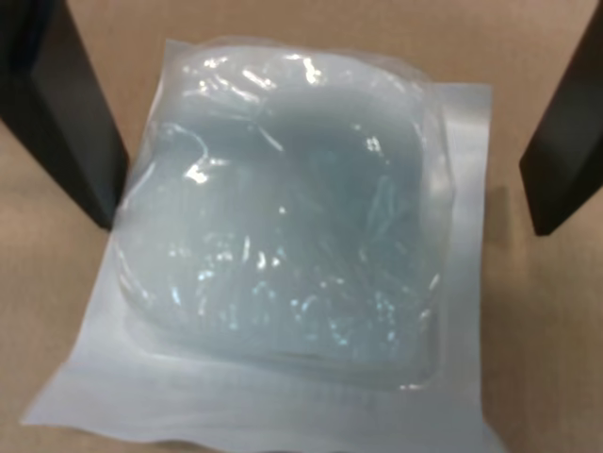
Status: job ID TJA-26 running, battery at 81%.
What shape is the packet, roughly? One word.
Square
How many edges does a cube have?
12 edges
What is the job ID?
TJA-26
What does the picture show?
A sealed packet with a clear, shiny plastic front and a white backing lies on a brown surface between two dark gripper fingers.
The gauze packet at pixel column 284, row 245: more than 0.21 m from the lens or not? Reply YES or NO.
NO
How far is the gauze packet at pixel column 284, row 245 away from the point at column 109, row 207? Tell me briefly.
Roughly 0.039 m in a straight line.
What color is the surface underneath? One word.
Brown
